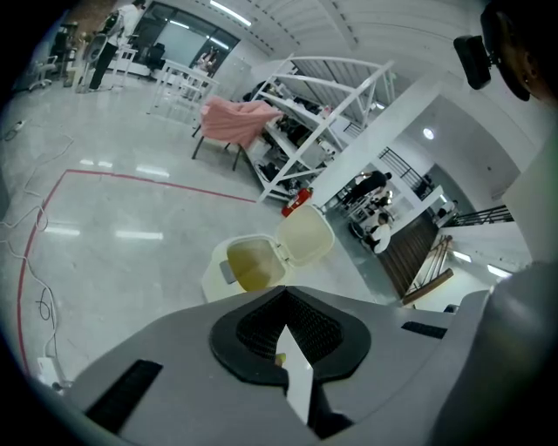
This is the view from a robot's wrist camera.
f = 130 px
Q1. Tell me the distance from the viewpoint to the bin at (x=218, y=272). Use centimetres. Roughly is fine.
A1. 34 cm

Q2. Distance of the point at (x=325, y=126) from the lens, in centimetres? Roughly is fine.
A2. 96 cm

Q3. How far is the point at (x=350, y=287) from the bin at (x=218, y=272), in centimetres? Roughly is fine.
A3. 142 cm

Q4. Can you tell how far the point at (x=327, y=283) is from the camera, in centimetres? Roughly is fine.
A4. 123 cm

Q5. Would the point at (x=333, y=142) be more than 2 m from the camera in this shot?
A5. no

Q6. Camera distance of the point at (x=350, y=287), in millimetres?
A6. 1249 mm

